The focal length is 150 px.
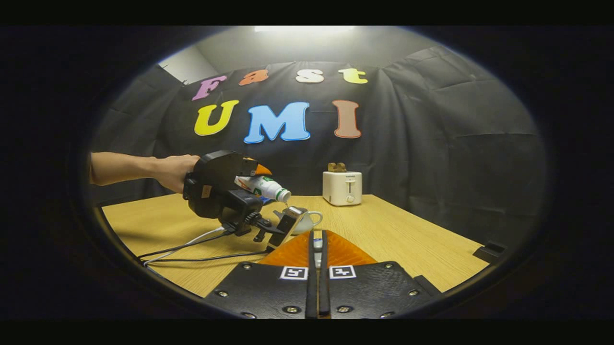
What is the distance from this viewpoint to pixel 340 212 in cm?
49.3

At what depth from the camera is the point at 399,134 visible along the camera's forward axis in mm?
639

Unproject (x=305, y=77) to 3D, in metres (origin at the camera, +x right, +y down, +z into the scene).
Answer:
(-0.011, -0.796, 0.689)

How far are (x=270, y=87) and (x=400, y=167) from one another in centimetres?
94.5

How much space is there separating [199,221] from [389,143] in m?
0.957

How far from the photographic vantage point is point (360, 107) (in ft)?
2.356

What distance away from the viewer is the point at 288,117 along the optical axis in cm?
71.8

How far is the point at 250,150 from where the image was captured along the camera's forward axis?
733 mm

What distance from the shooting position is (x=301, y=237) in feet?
0.411

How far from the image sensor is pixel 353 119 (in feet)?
2.393

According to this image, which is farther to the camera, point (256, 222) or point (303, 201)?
point (303, 201)

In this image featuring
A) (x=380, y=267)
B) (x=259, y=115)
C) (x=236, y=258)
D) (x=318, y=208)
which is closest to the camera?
(x=380, y=267)

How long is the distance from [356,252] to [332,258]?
0.020m

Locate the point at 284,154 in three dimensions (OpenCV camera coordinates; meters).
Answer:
(-0.122, -0.179, 0.745)

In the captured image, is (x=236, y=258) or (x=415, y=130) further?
(x=415, y=130)

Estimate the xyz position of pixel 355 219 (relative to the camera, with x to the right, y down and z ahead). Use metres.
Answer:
(0.147, 0.122, 0.415)

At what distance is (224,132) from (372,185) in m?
0.947

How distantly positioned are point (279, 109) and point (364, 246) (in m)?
0.819

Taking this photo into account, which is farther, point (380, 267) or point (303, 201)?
point (303, 201)

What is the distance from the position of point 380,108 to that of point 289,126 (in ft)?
1.900

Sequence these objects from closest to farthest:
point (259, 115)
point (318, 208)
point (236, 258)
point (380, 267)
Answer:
point (380, 267), point (236, 258), point (318, 208), point (259, 115)

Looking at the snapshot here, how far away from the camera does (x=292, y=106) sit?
2.327 feet

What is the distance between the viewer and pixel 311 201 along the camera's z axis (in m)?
0.665
